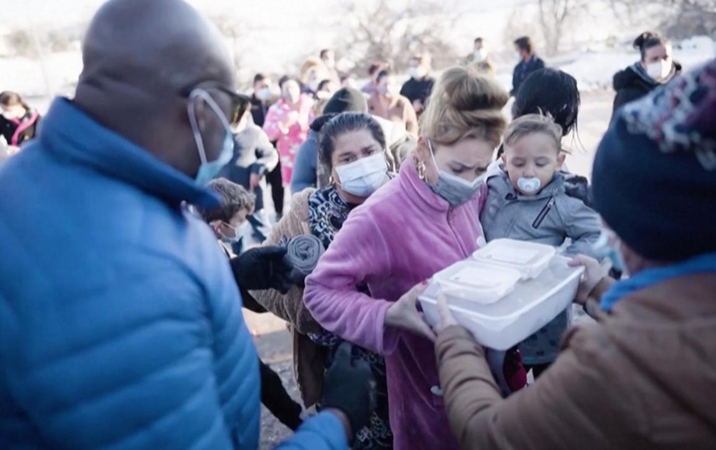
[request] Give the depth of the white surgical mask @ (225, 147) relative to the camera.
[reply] 139.1 centimetres
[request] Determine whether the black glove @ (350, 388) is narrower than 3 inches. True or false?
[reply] False
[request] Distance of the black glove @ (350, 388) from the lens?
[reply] 159.5 centimetres
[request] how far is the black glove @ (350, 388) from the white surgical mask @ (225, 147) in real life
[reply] 53.2 centimetres
